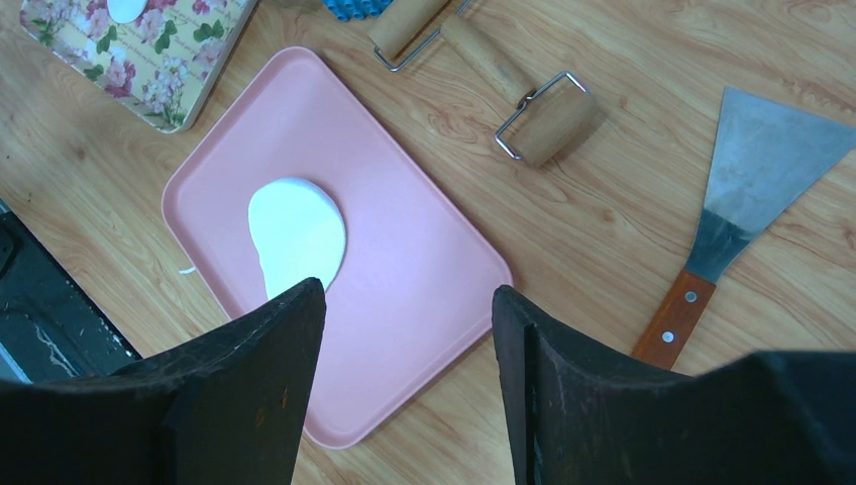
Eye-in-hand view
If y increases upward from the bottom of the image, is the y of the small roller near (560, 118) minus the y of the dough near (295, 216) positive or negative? positive
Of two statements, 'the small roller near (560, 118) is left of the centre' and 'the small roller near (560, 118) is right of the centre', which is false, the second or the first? the first
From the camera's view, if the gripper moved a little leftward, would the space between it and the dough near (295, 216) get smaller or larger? smaller
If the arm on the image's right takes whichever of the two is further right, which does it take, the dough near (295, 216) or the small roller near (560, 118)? the small roller
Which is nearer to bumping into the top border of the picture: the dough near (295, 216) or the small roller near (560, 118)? the small roller
